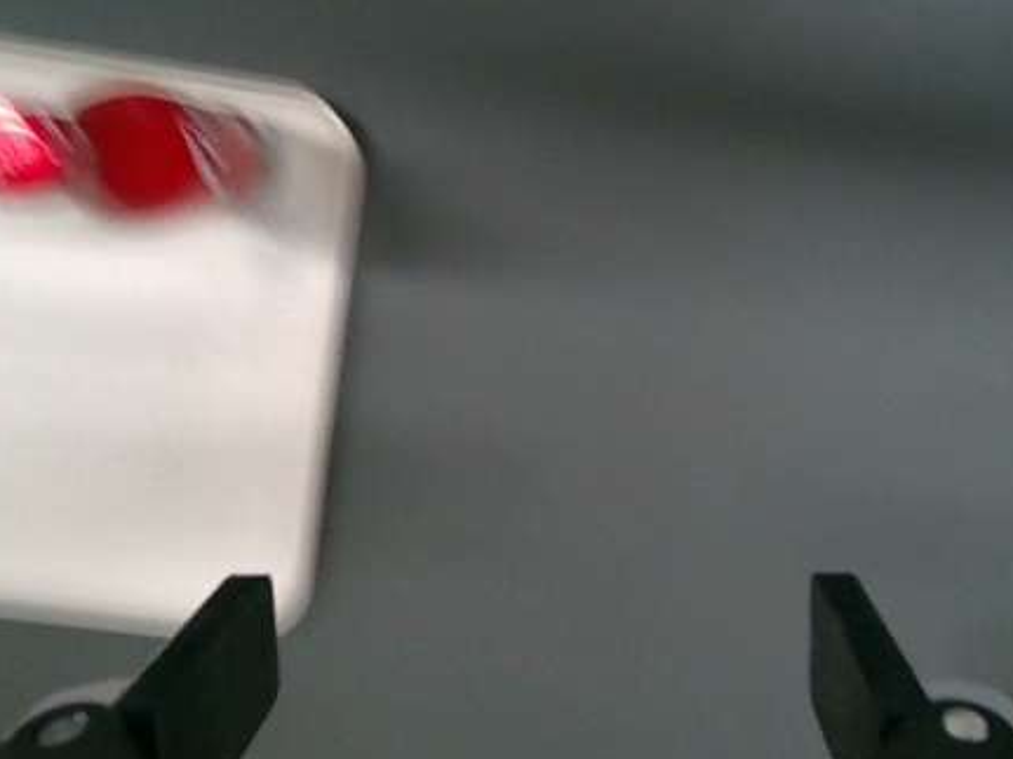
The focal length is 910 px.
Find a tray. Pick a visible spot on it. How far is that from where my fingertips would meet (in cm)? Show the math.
Where the fingertips would meet: pixel (531, 592), depth ≈ 15.5 cm
Tray: pixel (62, 424), depth ≈ 43.2 cm
Ahead = object depth - fingertip depth = 43.2 - 15.5 = 27.7 cm
Right of the fingertips ≈ -24.3 cm
Down from the fingertips ≈ 1.5 cm
Total distance = √(ahead² + right² + down²) = √(27.7² + (-24.3)² + 1.5²) = 36.9 cm
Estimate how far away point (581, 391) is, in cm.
45.5
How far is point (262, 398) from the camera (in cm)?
43.9
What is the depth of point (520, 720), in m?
0.476
